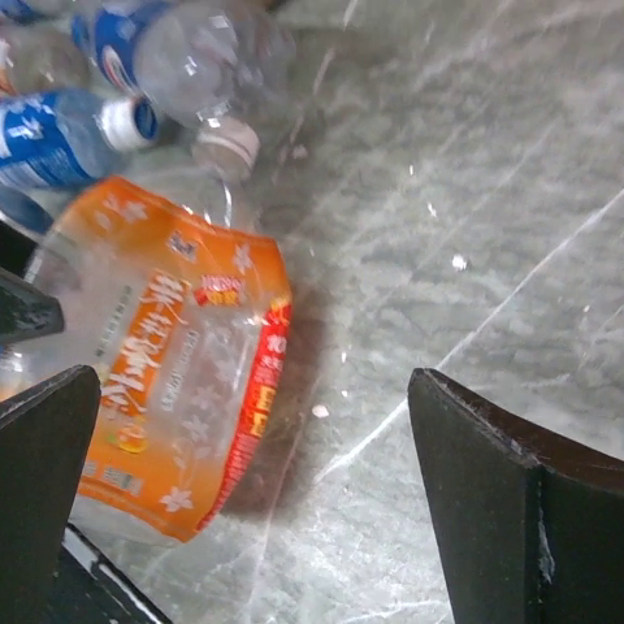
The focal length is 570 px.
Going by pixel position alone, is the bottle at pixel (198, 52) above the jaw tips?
Yes.

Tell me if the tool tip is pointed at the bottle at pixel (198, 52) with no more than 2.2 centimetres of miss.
No.

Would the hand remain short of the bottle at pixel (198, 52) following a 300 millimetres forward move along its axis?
No.

